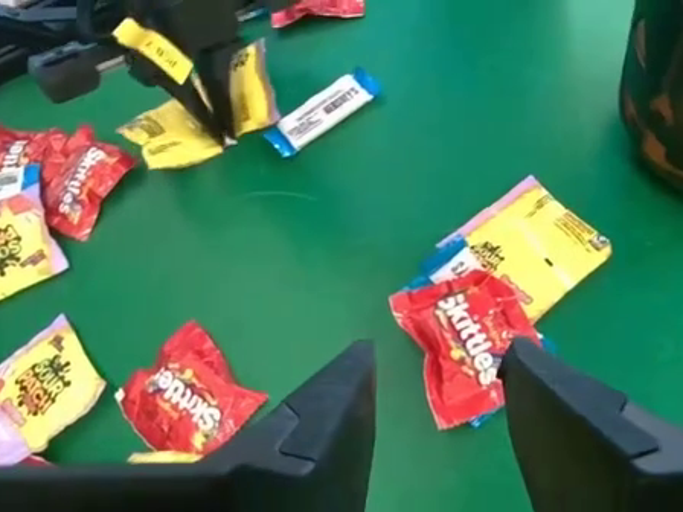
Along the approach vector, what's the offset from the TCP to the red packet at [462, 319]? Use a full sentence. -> The approach depth from the fingertips to the red packet at [462, 319] is about 16.1 centimetres.
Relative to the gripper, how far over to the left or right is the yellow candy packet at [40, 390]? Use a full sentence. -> I need to move sideways to line up with the yellow candy packet at [40, 390], and the move is 24.8 centimetres left.
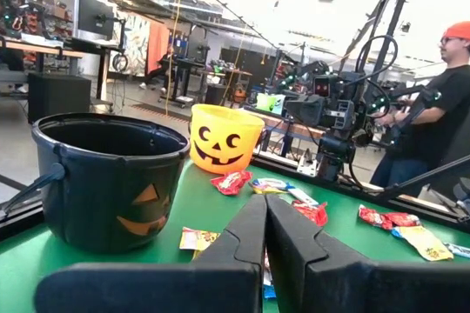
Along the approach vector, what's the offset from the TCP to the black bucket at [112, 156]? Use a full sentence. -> The approach depth from the fingertips to the black bucket is about 15.5 centimetres.
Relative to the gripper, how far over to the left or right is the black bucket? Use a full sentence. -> I need to move sideways to line up with the black bucket, and the move is 13.3 centimetres left.
